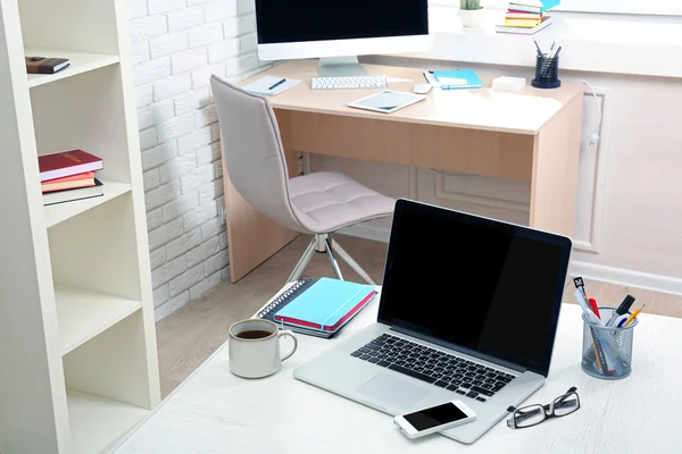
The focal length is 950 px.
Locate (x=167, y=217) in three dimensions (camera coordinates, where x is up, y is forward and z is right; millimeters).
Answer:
(33, 3279, -598)

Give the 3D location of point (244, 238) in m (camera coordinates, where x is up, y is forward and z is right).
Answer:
(-0.05, 3.63, -0.37)

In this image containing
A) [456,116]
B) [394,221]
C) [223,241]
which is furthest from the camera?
[223,241]

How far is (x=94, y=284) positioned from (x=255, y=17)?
141 centimetres

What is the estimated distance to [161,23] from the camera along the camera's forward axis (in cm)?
307

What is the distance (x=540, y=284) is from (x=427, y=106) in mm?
1624

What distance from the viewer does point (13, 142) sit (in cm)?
202

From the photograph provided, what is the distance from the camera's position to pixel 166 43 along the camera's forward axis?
3111 mm

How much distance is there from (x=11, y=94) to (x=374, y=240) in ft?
7.26

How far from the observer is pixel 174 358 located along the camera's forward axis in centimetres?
311

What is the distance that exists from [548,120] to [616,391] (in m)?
1.55

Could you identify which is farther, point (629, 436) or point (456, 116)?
point (456, 116)

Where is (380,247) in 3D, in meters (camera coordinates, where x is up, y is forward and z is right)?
(-0.09, 3.93, 0.16)

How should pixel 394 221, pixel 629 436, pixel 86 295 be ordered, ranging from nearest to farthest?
pixel 629 436
pixel 394 221
pixel 86 295

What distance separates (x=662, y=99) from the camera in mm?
3293

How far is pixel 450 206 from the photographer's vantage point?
12.6 feet

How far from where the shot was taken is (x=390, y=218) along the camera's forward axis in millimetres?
3928

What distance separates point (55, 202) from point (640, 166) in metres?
2.11

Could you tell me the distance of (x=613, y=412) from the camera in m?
1.50

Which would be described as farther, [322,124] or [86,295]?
[322,124]

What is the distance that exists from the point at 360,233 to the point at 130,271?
1.69 meters

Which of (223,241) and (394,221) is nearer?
(394,221)

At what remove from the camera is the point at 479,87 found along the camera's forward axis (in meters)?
3.33
